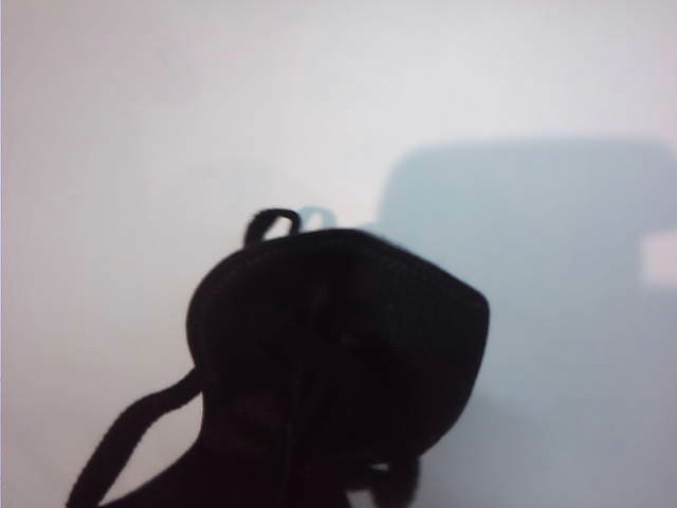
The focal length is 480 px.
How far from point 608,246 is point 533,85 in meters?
0.046

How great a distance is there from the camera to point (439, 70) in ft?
0.437

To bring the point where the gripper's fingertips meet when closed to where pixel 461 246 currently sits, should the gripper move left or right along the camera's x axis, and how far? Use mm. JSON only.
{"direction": "right", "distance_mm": 41}

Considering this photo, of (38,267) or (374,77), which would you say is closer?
(374,77)

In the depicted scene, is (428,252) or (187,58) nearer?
(428,252)

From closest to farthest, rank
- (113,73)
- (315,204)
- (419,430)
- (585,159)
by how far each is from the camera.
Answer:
(419,430) → (585,159) → (315,204) → (113,73)

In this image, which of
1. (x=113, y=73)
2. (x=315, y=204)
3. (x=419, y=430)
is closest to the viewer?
(x=419, y=430)

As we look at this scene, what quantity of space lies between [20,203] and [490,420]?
181 mm

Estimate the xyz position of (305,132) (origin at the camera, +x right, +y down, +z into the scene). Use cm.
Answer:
(-1.2, -3.6, 14.6)

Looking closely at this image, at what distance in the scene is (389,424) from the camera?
90 mm

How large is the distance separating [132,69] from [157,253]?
63 mm

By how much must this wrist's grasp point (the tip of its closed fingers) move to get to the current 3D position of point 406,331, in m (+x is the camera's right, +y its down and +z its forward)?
(0.020, -0.023, -0.008)

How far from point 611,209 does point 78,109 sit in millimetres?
175

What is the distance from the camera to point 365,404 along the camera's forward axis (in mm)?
88

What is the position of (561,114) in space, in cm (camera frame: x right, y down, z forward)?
(5.6, -3.5, 12.4)

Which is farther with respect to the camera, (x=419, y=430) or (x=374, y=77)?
(x=374, y=77)

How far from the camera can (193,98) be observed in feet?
0.518

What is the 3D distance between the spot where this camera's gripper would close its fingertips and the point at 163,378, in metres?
0.085

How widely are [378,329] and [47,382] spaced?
0.494ft

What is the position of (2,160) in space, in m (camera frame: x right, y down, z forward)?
(-0.131, -0.035, 0.185)

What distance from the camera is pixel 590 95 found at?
12.2cm

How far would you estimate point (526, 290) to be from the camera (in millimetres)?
129

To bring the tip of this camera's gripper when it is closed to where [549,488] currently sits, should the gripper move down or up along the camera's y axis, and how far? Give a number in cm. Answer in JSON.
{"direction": "down", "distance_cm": 2.5}

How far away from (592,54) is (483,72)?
0.086 feet

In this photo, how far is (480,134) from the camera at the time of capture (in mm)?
131

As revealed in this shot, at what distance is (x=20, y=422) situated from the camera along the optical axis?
18.2cm

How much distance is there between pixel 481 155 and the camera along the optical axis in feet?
0.430
